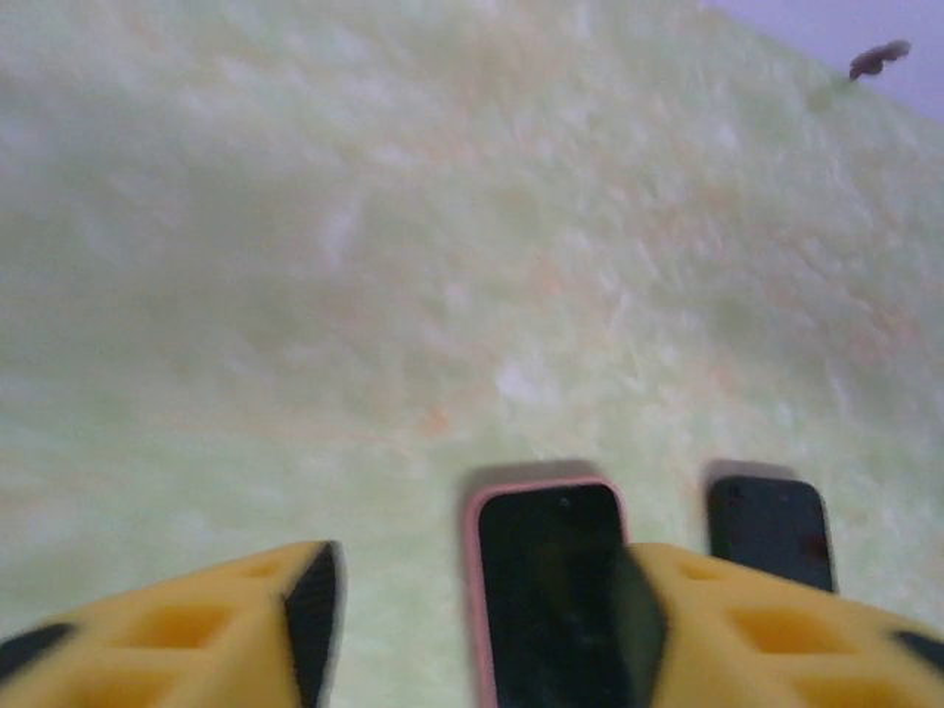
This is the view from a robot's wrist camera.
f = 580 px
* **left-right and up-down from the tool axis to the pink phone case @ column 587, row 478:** 47 mm right / 98 mm down
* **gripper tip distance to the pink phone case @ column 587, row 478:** 166 mm
